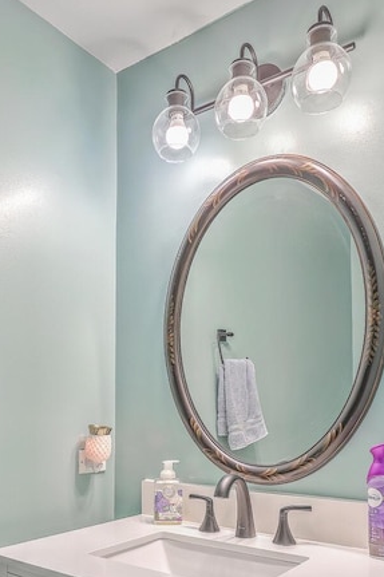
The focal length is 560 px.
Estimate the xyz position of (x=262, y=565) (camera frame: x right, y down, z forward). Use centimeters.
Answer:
(17, 65, 124)

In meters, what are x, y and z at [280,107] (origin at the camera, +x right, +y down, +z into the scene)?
(0.22, -0.45, 1.67)

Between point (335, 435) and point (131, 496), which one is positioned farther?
point (131, 496)

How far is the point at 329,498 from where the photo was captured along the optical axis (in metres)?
1.36

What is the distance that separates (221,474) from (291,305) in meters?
0.50

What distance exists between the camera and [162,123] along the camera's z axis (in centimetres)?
169

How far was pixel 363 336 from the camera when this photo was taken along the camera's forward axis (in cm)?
140

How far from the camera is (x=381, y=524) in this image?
1.18m

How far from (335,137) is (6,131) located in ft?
2.82

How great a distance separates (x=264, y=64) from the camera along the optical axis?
66.7 inches

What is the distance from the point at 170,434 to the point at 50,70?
1.13 meters

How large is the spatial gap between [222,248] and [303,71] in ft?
1.49

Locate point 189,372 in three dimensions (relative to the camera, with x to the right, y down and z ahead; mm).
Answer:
(-9, 256, 1658)

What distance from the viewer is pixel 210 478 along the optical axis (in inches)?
61.6

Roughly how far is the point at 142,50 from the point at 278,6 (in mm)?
447

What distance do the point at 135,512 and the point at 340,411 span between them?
29.6 inches

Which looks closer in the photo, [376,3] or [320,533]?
[320,533]

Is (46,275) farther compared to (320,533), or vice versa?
(46,275)

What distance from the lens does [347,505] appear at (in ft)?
4.33

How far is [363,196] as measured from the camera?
1494mm

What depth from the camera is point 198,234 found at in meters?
1.72
